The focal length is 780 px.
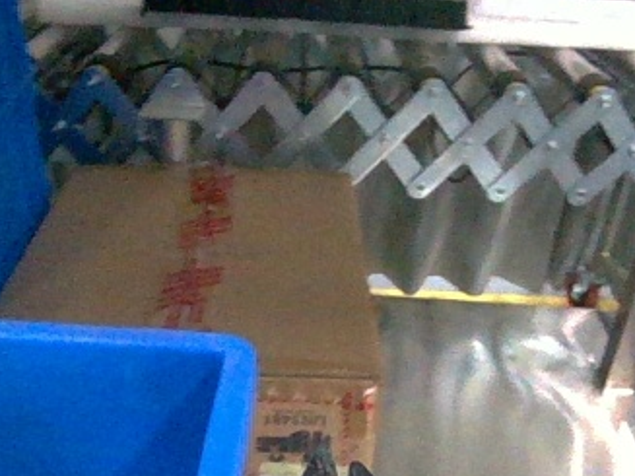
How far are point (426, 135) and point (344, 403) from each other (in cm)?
48.4

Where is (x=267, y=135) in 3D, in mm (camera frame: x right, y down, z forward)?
(-70, -137, 1063)

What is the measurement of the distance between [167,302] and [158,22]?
0.53 m

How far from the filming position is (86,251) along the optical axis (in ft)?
2.74

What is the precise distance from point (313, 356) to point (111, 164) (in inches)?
18.87

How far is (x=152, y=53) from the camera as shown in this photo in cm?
111.7

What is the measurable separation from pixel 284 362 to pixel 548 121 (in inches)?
21.30

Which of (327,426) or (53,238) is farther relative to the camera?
(53,238)

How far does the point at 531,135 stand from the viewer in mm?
1046

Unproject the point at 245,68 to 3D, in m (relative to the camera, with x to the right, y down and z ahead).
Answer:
(-0.097, -0.223, 1.053)

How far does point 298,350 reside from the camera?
2.333ft

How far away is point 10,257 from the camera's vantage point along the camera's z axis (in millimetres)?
826

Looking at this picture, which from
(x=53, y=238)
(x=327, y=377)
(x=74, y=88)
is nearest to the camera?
(x=327, y=377)

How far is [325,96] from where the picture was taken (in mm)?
1037

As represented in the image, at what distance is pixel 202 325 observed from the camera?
0.73 m

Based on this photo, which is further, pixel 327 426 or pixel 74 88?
pixel 74 88

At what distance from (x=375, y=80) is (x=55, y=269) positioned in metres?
0.50

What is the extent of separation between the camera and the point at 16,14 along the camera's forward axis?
869mm

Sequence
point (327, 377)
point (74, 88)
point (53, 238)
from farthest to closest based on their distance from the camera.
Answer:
point (74, 88), point (53, 238), point (327, 377)

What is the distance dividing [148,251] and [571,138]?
22.63 inches

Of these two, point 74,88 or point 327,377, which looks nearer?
point 327,377

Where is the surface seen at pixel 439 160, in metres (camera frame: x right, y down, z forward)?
(0.160, -0.101, 1.060)

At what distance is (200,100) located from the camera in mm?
1034
